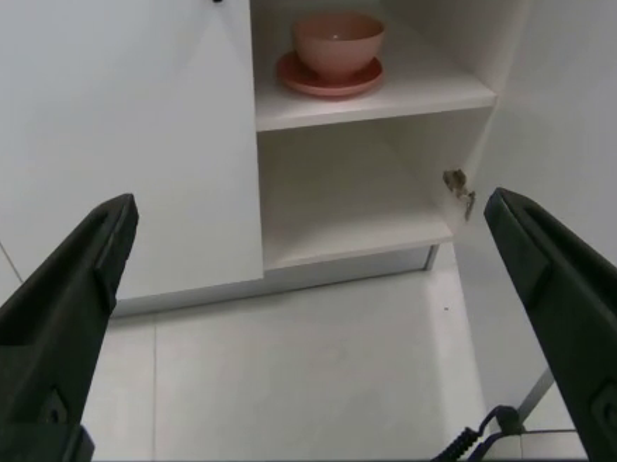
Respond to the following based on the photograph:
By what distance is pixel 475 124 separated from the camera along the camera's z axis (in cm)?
77.8

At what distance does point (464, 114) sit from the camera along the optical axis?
2.631ft

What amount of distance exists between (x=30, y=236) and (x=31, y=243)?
13 millimetres

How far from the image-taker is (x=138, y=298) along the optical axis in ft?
2.726

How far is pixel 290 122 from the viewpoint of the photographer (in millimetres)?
658

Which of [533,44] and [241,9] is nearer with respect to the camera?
[241,9]

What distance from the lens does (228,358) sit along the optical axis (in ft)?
2.690

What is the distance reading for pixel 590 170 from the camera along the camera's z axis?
59.3 cm

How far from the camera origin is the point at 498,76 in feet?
2.319

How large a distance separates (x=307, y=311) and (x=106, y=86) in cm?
54.1

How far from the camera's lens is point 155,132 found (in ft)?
1.950

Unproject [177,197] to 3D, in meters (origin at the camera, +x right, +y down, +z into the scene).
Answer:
(-0.191, -0.049, 0.665)

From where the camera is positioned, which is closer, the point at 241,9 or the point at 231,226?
the point at 241,9

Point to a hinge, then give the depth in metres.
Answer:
[457, 187], 0.844 metres

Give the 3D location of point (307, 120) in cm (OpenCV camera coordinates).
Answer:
(-0.2, -15.9, 66.5)

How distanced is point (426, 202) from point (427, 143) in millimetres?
119

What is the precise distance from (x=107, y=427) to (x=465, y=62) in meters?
0.837

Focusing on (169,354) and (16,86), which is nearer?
(16,86)
